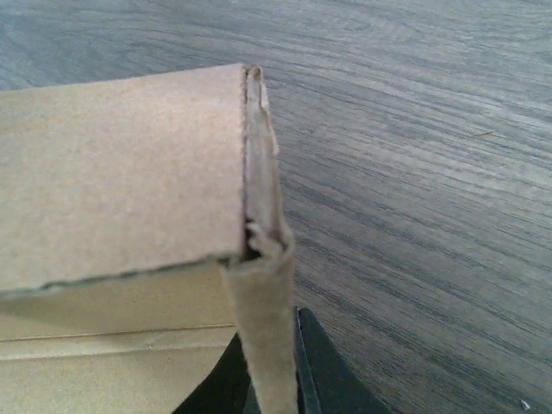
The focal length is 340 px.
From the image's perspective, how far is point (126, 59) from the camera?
24.2 centimetres

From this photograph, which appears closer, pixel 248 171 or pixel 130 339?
pixel 248 171

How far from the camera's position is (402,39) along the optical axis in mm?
211

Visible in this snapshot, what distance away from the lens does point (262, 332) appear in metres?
0.06

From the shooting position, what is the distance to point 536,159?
0.15 meters

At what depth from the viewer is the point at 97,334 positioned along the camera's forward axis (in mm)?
121

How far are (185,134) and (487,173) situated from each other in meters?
0.14

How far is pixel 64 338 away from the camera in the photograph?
12.0cm

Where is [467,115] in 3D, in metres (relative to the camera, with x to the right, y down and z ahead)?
(0.097, -0.046, 0.167)

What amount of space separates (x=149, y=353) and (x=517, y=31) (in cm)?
25.9

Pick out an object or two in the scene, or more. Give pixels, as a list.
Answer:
- paper box [122, 172]

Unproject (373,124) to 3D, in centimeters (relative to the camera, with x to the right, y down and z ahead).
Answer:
(5.1, -4.2, 17.3)

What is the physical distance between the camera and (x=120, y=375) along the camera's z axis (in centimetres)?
11.7

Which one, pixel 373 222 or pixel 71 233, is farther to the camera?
pixel 373 222

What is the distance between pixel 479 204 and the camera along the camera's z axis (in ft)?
0.46

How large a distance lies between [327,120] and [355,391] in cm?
14.7

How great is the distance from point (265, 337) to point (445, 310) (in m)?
0.08

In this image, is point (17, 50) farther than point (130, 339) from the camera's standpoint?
Yes
